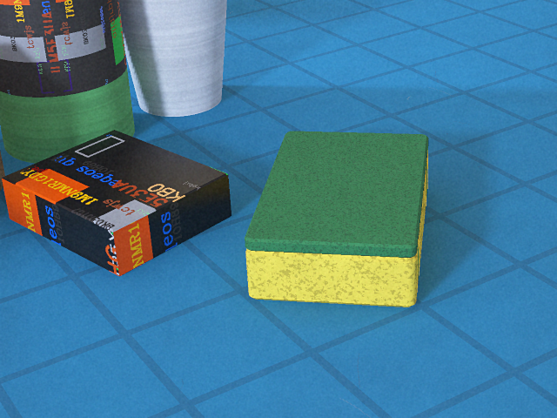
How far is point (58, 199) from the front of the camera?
490mm

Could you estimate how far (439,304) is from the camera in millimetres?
442

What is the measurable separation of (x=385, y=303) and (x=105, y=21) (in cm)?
23.2

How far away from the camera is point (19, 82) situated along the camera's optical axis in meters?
0.561

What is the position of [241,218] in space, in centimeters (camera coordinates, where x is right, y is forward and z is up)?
(-1.8, 51.7, -0.4)

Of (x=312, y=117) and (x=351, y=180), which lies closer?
(x=351, y=180)

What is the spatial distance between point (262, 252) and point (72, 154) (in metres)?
0.144

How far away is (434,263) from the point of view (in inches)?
18.53

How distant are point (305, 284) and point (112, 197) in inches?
4.23

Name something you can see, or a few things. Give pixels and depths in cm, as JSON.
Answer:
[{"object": "box", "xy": [117, 199], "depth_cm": 48.7}]

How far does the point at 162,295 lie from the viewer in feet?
1.505

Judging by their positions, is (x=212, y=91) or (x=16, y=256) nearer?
(x=16, y=256)

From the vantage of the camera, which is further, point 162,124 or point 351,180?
point 162,124

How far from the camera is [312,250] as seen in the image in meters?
0.433

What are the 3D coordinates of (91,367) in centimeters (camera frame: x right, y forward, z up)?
(-7.4, 41.5, -6.3)

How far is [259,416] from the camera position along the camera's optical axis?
384 millimetres

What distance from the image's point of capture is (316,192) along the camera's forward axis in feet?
1.543

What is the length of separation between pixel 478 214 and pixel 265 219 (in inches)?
4.62
